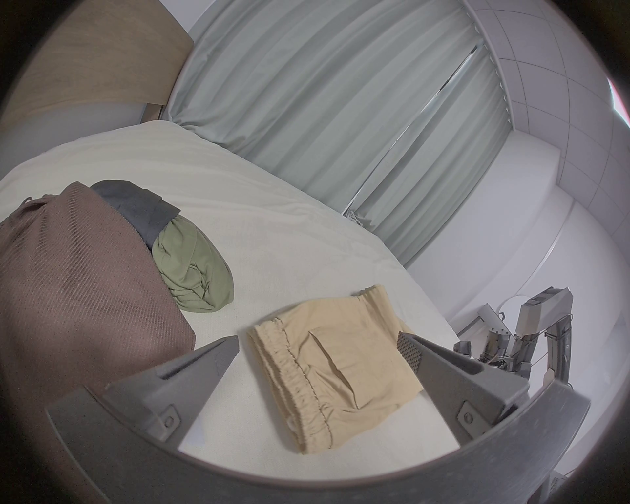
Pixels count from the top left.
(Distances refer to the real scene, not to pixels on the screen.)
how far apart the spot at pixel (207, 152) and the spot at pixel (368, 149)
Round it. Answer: Close to 1.03 m.
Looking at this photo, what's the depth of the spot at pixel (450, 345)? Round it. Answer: I'd estimate 0.60 m.
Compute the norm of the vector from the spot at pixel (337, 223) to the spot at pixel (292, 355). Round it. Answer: Around 0.89 m.
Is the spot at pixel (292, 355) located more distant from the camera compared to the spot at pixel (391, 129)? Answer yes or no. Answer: no
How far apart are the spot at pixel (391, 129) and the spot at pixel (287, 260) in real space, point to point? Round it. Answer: It's about 1.27 m.
